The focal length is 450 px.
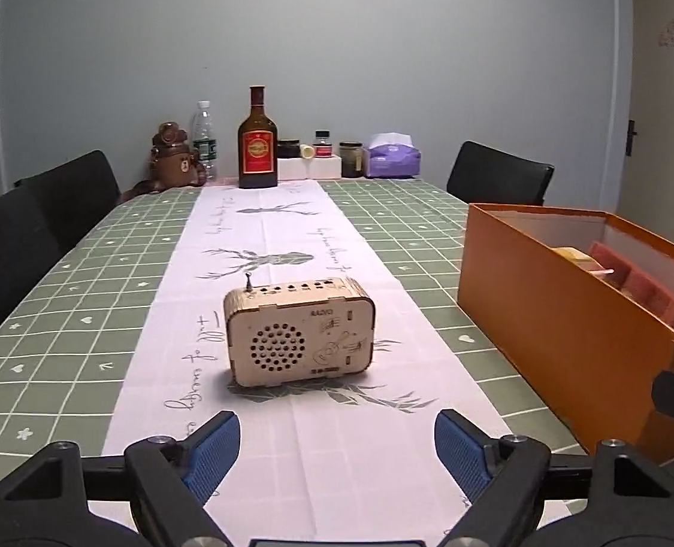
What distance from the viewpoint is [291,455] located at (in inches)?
10.77

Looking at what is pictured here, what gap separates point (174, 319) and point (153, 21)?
3.224ft

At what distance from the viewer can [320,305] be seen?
32.8 centimetres

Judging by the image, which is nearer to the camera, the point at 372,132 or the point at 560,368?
the point at 560,368

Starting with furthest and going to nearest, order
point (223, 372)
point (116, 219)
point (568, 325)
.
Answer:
1. point (116, 219)
2. point (223, 372)
3. point (568, 325)

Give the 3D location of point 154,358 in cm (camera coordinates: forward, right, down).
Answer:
(37.5, -16.5, 7.4)

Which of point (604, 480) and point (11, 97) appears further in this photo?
point (11, 97)

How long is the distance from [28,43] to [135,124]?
450 mm

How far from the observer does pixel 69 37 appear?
0.954 metres

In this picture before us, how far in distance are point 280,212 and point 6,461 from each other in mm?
672

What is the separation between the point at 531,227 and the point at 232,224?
500mm

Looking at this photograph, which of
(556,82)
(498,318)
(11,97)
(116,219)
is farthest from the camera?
(556,82)

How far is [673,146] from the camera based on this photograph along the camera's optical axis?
2030mm

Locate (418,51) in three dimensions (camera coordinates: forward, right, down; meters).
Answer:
(1.175, 0.234, -0.652)

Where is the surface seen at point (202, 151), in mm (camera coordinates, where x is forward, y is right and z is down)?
(1125, -356, -329)

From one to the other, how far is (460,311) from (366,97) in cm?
90.4

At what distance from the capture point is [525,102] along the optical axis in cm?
129.1

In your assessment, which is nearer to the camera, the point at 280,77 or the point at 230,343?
the point at 230,343

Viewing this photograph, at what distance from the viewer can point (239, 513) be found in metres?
0.227

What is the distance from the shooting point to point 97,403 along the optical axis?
310 mm

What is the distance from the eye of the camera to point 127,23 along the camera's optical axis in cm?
98.4

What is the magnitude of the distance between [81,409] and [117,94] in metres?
1.043

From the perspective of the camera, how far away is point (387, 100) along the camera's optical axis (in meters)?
1.214
